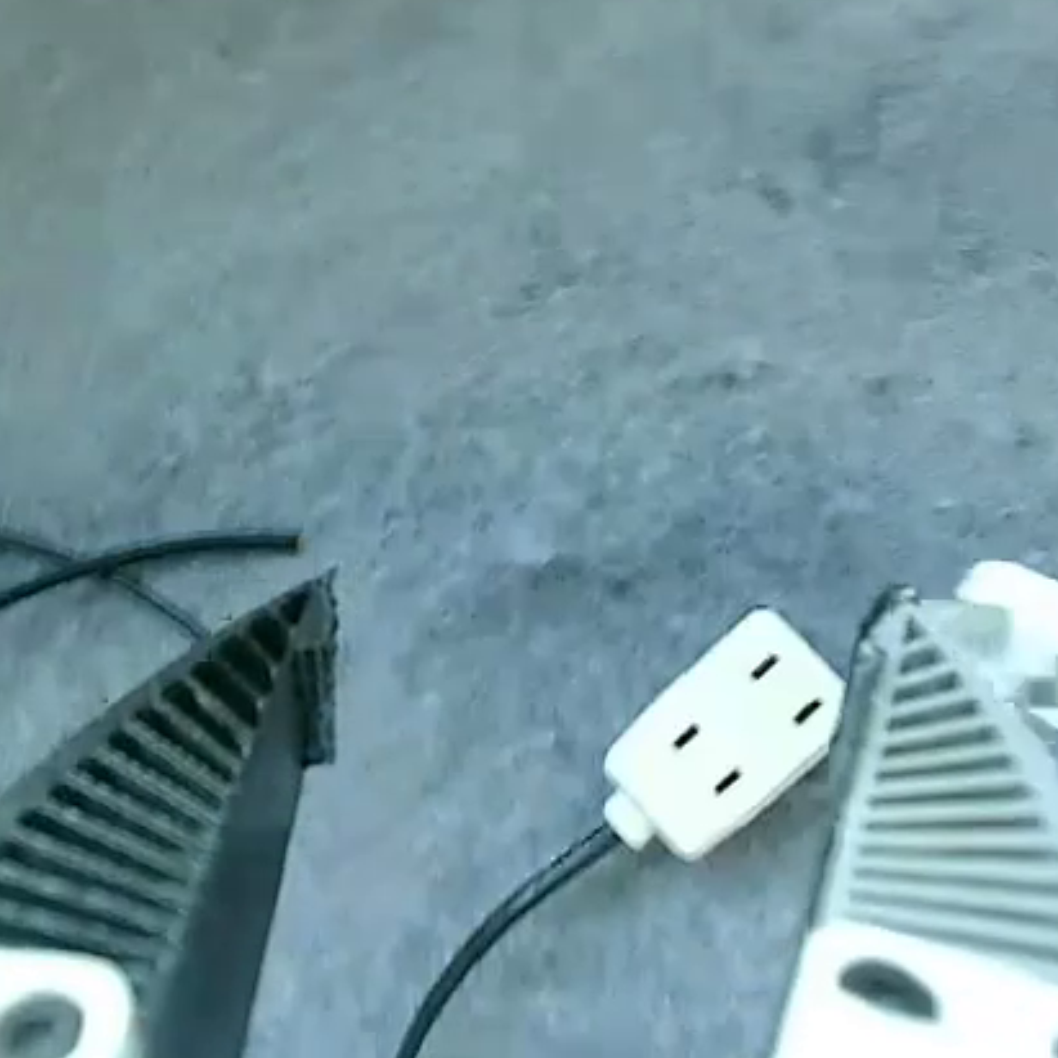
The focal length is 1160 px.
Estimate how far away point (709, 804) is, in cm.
24.0
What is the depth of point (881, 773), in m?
0.095
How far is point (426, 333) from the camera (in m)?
0.274
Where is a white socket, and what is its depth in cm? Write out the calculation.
Position in the image: (727, 737)
Opposite edges: (620, 835), (818, 655)
Apparent span = √((818 - 620)² + (835 - 655)²) = 268 px
True span ≈ 5.7 cm
Distance from the camera = focal length × true span / apparent span = 1160 × 5.7 / 268 = 24.7 cm
